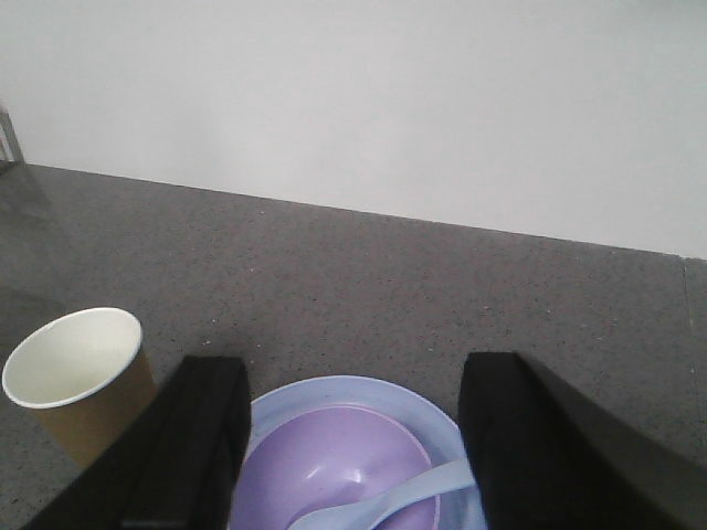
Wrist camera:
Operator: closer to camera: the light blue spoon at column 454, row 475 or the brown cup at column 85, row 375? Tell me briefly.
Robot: the light blue spoon
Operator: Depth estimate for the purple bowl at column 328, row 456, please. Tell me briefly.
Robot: That's 15.8 in.
